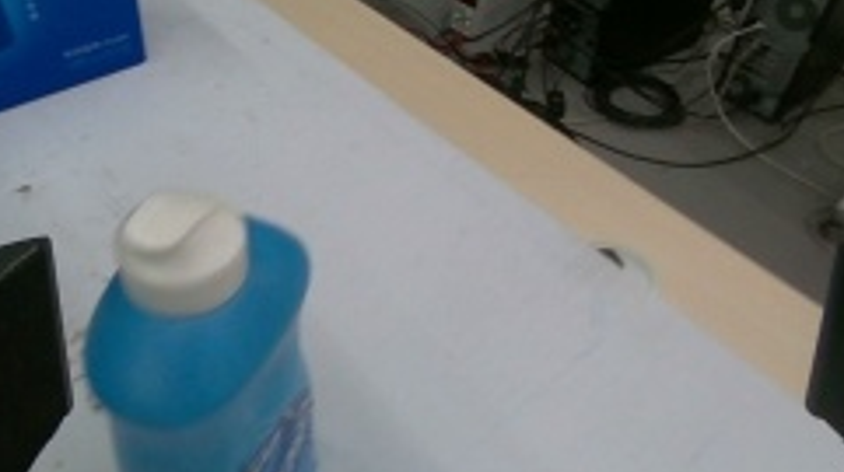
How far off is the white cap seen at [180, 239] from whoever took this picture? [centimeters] It's roughly 21.0 cm from the lens.
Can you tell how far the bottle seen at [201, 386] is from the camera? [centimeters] 21.3 cm, roughly.
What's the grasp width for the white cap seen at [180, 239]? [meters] I'd say 0.036 m.
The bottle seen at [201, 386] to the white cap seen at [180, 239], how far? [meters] Somewhere around 0.042 m.
